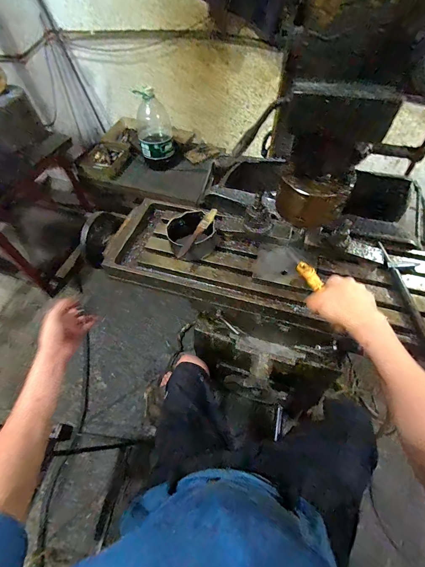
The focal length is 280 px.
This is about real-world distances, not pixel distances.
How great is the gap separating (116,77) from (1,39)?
2.120 feet

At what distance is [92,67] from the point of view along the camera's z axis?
164.4cm

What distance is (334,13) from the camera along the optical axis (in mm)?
275

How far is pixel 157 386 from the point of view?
1136mm

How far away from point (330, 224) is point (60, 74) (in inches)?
76.18

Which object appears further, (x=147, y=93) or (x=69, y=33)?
(x=69, y=33)

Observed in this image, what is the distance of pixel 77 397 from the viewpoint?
4.465 ft

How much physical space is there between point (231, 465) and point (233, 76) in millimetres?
1695

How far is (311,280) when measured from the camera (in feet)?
1.540

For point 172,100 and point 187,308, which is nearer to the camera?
point 187,308

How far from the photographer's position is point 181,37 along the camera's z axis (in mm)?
1391

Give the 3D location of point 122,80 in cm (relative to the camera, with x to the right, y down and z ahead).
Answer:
(-55.4, -124.7, 171.3)

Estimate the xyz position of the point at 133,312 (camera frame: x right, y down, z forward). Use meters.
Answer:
(-0.423, 0.156, 1.486)

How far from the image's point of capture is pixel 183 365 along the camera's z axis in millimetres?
741

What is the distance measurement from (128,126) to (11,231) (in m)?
1.034

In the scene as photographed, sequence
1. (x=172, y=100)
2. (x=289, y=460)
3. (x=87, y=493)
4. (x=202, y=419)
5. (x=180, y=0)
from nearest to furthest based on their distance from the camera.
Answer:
(x=289, y=460) → (x=202, y=419) → (x=87, y=493) → (x=180, y=0) → (x=172, y=100)

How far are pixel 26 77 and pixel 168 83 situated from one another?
2.668 ft

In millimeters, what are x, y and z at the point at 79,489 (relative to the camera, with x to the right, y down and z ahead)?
(-524, 811, 1098)

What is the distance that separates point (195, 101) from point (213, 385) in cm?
159.1

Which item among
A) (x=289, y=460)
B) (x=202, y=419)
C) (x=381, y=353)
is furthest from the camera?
(x=202, y=419)

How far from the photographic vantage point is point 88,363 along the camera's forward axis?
1.398 meters

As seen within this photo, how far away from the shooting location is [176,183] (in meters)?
1.518
